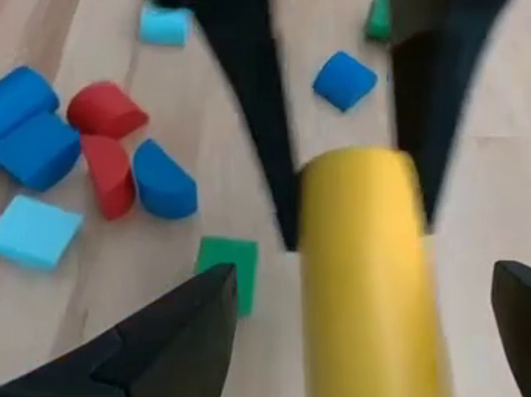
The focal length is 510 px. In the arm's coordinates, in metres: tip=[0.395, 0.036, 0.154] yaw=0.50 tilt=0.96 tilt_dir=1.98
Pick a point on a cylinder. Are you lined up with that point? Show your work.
Cylinder: pixel (370, 287)
Where the gripper would land if it went straight down: (361, 281)
Offset right in the image ≈ 0.000 m
Offset up in the image ≈ -0.004 m
Image right, in the arm's axes = (cos(yaw), sin(yaw)) = (cos(0.50), sin(0.50)) = (0.878, 0.479)
Image up, in the arm's axes = (-sin(yaw), cos(yaw)) = (-0.479, 0.878)
Move = offset right × image right + offset up × image up = 0.000 × (0.878, 0.479) + (-0.004) × (-0.479, 0.878) = (0.002, -0.004) m
New position = tip + move = (0.395, 0.036) + (0.002, -0.004) = (0.397, 0.032) m
Length of the move = √(0.002² + (-0.004)²) = 0.004 m
Lined up (within 0.02 m)? 0.004 < 0.02, so yes
